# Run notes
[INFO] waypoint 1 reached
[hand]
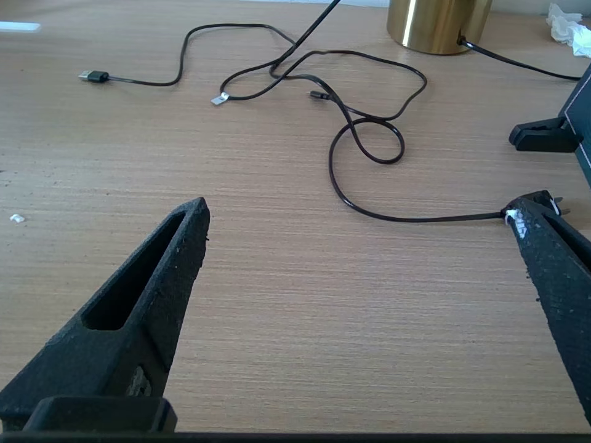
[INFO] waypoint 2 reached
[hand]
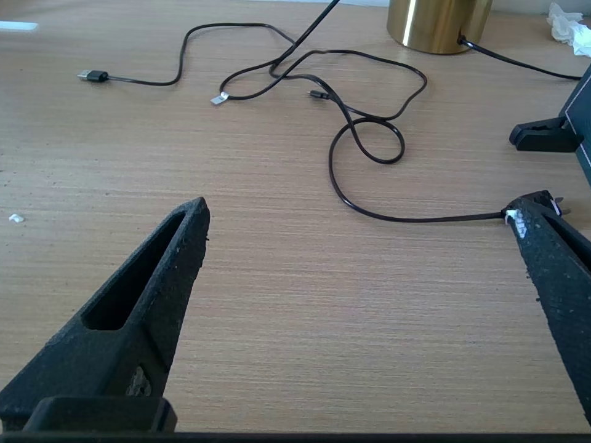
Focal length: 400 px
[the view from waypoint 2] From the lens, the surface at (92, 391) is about 64 millimetres away.
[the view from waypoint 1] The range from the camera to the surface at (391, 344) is 262 millimetres.
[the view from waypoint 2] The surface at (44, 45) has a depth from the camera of 477 millimetres.
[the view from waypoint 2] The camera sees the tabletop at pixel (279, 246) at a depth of 310 millimetres.
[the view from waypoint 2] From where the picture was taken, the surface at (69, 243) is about 319 millimetres away.
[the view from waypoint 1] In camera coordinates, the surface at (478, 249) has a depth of 303 millimetres.
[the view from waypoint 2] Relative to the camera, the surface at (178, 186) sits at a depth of 348 millimetres.
